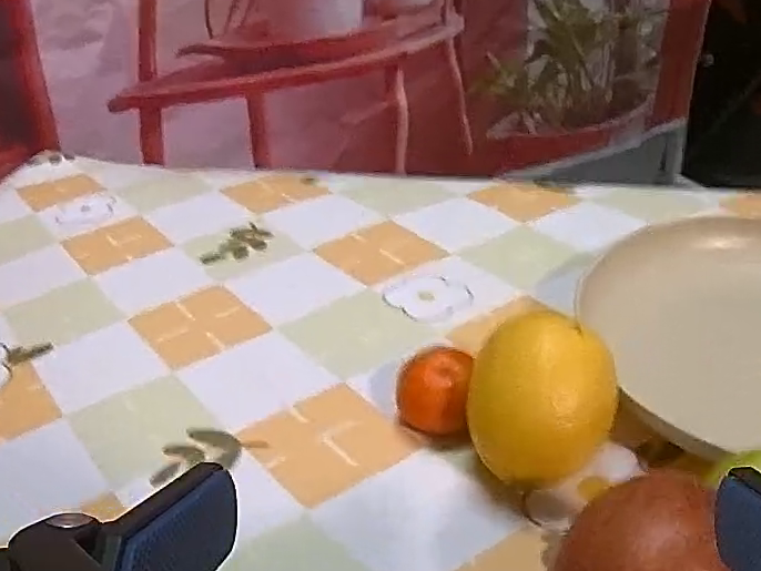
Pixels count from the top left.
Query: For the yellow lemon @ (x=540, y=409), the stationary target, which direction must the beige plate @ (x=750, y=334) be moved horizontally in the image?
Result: left
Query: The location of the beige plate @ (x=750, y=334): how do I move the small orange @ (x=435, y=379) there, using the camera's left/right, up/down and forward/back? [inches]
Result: right: 5.8 inches, up: 0.5 inches, forward: 2.3 inches
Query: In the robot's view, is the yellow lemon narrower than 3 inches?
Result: yes
